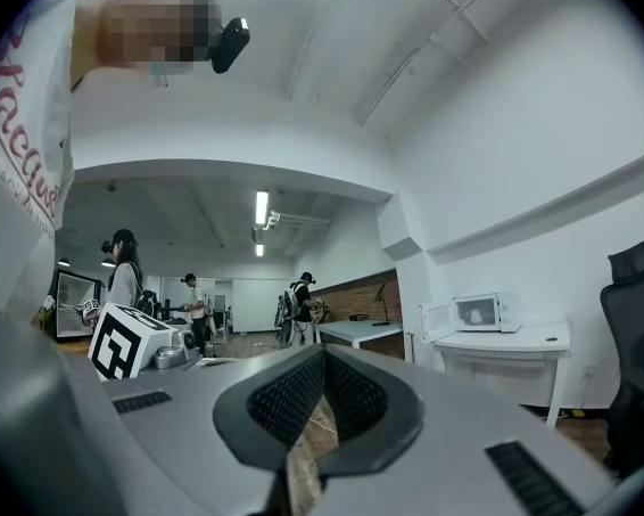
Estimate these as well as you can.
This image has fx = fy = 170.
Q1. How far is the point at (x=199, y=194) from me, looking through this camera?
A1. 336 cm

Q2. Is it more than 80 cm from the camera to the point at (x=418, y=187)?
A2. yes

Q3. Give the 3D distance separating the point at (x=282, y=115) and the point at (x=175, y=251).
A3. 674 cm

Q4. What depth does the camera see the point at (x=395, y=142) at?
A4. 192 cm

Q5. Out of the point at (x=282, y=115) and the point at (x=339, y=310), which is closer in?
A5. the point at (x=282, y=115)

Q6. The point at (x=468, y=152) closer than 60 cm to the lens?
A6. no

Q7. What's the spatial distance between the point at (x=418, y=187) and the point at (x=199, y=194)?
A7. 426 cm

Q8. Find the distance between the point at (x=175, y=251) and the camera.
A8. 557 cm

